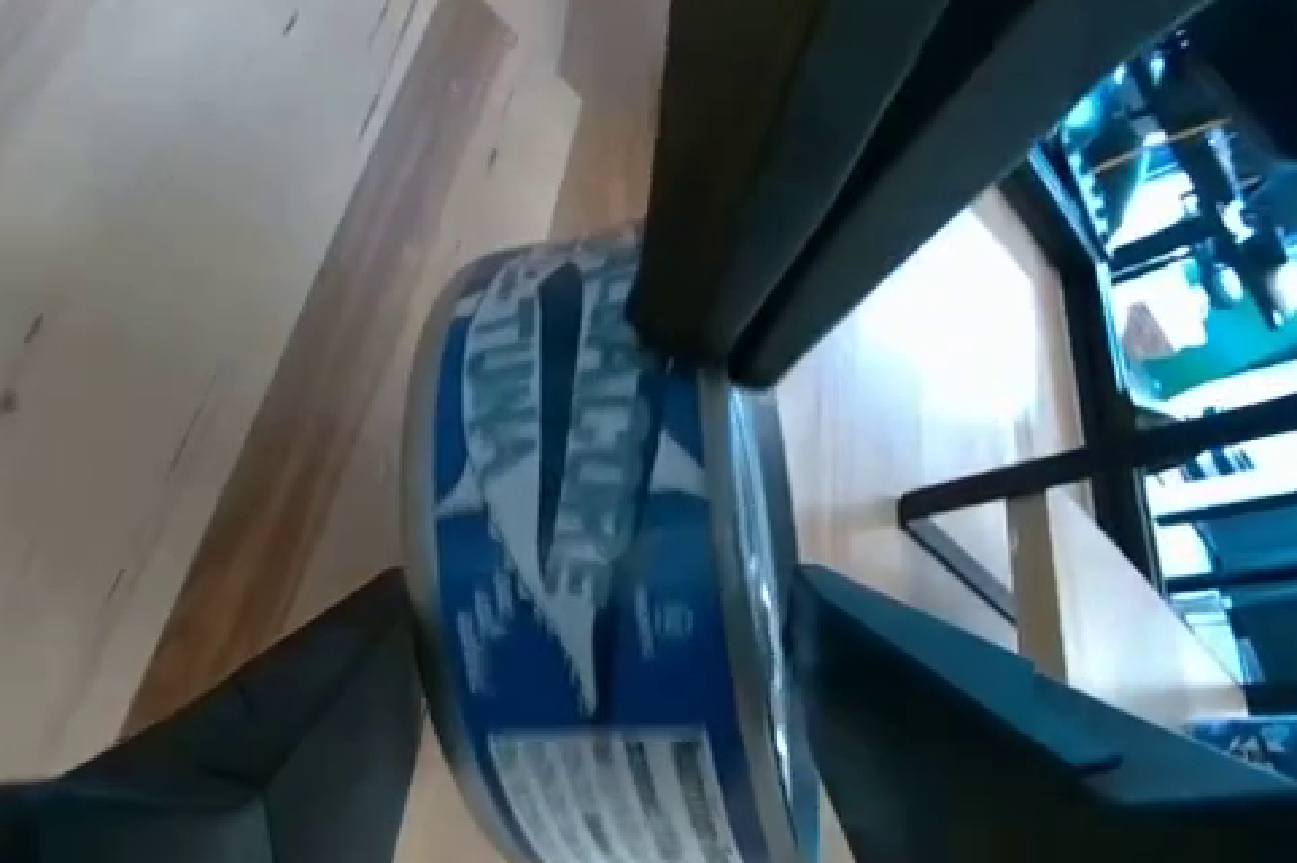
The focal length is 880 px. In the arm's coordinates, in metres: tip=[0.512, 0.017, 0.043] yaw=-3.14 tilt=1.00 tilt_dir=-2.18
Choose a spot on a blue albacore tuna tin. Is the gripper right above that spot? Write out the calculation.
Blue albacore tuna tin: at (599, 521)
Going straight down, the gripper lands at: (398, 652)
Error right in the picture ≈ -0.023 m (measured in the arm's xy plane; from this camera angle, the point appears right of the landing spot)
Error up in the picture ≈ 0.001 m
Picture right, in the arm's axes = (cos(yaw), sin(yaw)) = (cos(-3.14), sin(-3.14)) = (-1.000, -0.002)
Picture up, in the arm's axes = (-sin(yaw), cos(yaw)) = (0.002, -1.000)
Move = error right × picture right + error up × picture up = -0.023 × (-1.000, -0.002) + 0.001 × (0.002, -1.000) = (0.023, -0.001) m
New position = tip + move = (0.512, 0.017) + (0.023, -0.001) = (0.535, 0.016) m
Length of the move = √(0.023² + (-0.001)²) = 0.023 m
Lined up (within 0.02 m)? 0.023 ≥ 0.02, so no
